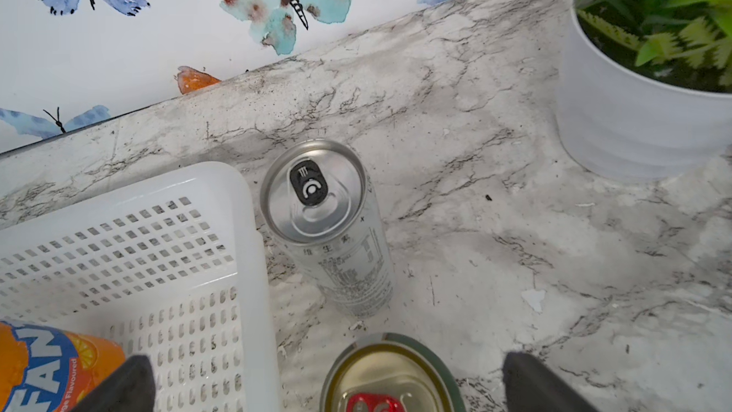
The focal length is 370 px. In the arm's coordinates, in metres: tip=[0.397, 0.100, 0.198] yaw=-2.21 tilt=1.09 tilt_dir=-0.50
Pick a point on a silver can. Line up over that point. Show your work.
Silver can: pixel (319, 207)
Going straight down, the gripper lands at: (366, 406)
Gap right in the image: about -0.013 m
Gap up in the image: about 0.073 m
Image right, in the arm's axes = (cos(yaw), sin(yaw)) = (cos(-2.21), sin(-2.21)) = (-0.597, -0.803)
Image up, in the arm's axes = (-sin(yaw), cos(yaw)) = (0.803, -0.597)
Move = gap right * image right + gap up * image up = -0.013 * (-0.597, -0.803) + 0.073 * (0.803, -0.597) = (0.066, -0.033) m
New position = tip + move = (0.397, 0.100) + (0.066, -0.033) = (0.463, 0.067) m
Length of the move = sqrt(0.066^2 + (-0.033)^2) = 0.074 m
Lined up before moving (within 0.02 m)? 0.074 >= 0.02, so no
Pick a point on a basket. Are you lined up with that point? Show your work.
Basket: pixel (138, 268)
Going straight down, the gripper lands at: (366, 406)
Gap right in the image: about -0.192 m
Gap up in the image: about 0.097 m
Image right, in the arm's axes = (cos(yaw), sin(yaw)) = (cos(-2.21), sin(-2.21)) = (-0.597, -0.803)
Image up, in the arm's axes = (-sin(yaw), cos(yaw)) = (0.803, -0.597)
Move = gap right * image right + gap up * image up = -0.192 * (-0.597, -0.803) + 0.097 * (0.803, -0.597) = (0.193, 0.096) m
New position = tip + move = (0.397, 0.100) + (0.193, 0.096) = (0.590, 0.196) m
Length of the move = sqrt(0.193^2 + 0.096^2) = 0.216 m
Lined up (within 0.02 m)? 0.216 >= 0.02, so no
